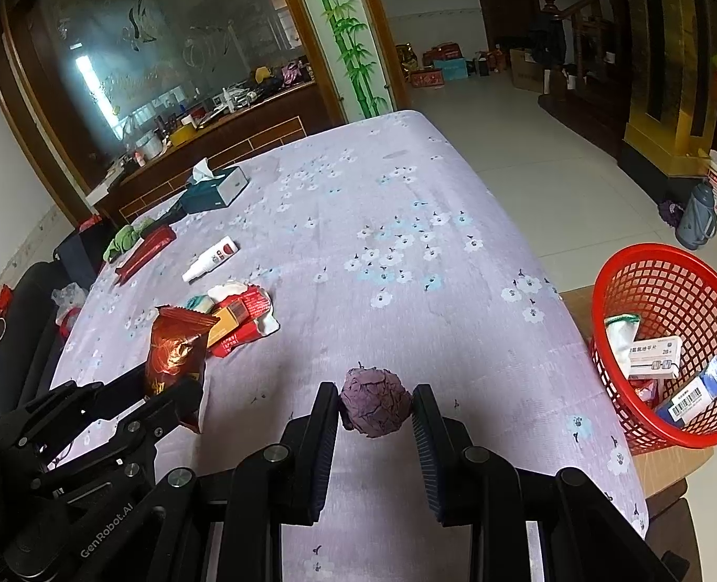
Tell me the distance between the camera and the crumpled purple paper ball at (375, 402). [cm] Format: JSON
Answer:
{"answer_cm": 10.9}
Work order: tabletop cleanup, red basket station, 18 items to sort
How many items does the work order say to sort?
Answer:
18 items
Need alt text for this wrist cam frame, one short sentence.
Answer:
A black robot gripper holds a crumpled purple ball over a table with a floral cloth.
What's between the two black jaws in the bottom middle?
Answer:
A crumpled purple ball
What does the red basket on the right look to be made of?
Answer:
Plastic
